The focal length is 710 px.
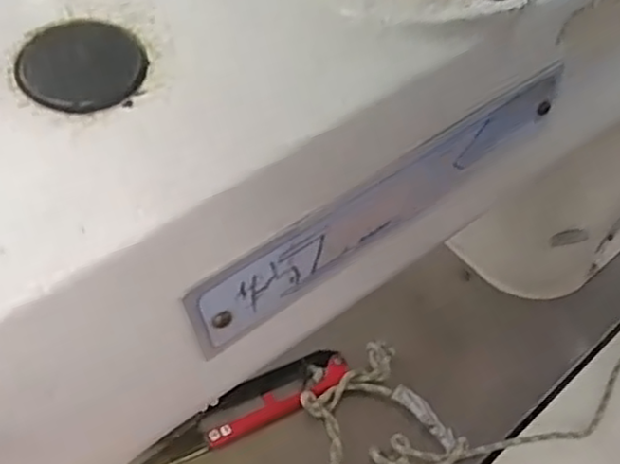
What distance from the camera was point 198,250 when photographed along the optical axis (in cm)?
12.7

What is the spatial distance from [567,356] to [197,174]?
35.3cm

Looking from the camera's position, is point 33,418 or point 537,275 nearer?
point 33,418

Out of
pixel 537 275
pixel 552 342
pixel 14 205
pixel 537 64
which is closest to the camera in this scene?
pixel 14 205

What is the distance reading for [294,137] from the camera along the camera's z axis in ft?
0.422

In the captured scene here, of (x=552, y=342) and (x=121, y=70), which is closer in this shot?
(x=121, y=70)

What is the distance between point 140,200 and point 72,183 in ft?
0.035

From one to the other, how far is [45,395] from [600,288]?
13.32 inches

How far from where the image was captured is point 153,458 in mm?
307

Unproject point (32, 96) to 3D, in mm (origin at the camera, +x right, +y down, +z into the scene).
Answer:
(-47, -23, 125)

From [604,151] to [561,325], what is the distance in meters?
0.154

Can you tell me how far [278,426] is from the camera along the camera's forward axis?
0.313 m

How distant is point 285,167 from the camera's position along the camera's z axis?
129mm

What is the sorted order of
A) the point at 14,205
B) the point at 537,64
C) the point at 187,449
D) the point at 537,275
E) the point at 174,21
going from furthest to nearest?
the point at 537,275
the point at 187,449
the point at 537,64
the point at 174,21
the point at 14,205

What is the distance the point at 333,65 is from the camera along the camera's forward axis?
0.134 m

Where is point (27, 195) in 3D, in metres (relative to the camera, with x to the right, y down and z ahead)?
(-0.044, -0.006, 0.116)

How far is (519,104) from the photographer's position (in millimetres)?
164

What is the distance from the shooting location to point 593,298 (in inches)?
15.48

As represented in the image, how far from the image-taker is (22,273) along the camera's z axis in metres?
0.112

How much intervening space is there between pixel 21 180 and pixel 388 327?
252 millimetres

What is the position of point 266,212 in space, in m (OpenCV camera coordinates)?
(-0.008, -0.004, 0.133)

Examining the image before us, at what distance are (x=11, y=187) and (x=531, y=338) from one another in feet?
1.200

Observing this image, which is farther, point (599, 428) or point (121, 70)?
point (599, 428)
